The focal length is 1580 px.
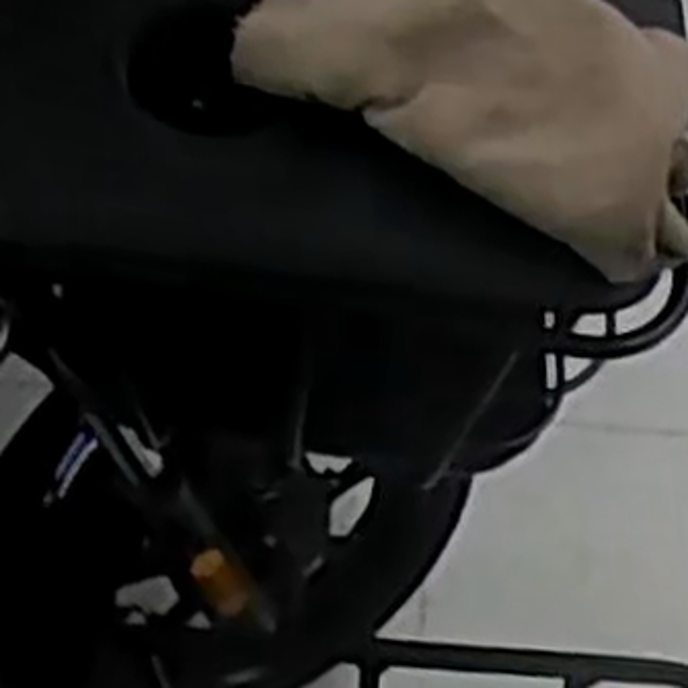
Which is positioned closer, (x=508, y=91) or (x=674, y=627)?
(x=508, y=91)

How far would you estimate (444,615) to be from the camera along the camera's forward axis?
126.5 cm

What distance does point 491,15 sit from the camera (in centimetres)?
60.5

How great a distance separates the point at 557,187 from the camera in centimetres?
58.2

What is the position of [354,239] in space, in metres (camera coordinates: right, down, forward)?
(0.004, -0.040, 0.602)

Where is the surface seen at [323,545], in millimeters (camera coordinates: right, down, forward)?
(-15, 143, 1142)

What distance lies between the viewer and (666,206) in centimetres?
58.4

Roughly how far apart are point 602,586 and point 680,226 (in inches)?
29.24

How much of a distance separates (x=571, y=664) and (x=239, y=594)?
0.415 metres

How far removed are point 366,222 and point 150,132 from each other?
0.307 ft

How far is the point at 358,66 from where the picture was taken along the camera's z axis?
59.9cm

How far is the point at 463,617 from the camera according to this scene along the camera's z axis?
1281mm

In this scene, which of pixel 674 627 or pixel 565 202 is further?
pixel 674 627

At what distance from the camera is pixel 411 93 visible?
0.605 m

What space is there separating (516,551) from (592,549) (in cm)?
6.2

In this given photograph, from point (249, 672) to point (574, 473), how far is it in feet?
1.059

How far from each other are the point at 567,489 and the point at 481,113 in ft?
2.348

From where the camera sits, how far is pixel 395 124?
605mm

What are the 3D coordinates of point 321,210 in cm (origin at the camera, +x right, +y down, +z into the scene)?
(-0.9, -5.1, 60.5)

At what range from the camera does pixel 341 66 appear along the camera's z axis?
0.599m
